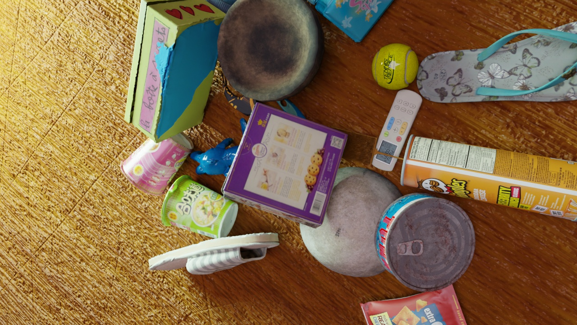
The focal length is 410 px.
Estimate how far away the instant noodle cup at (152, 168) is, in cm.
76.4
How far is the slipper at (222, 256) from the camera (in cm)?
72.3
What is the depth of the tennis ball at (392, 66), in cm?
59.7
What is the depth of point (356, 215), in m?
0.60
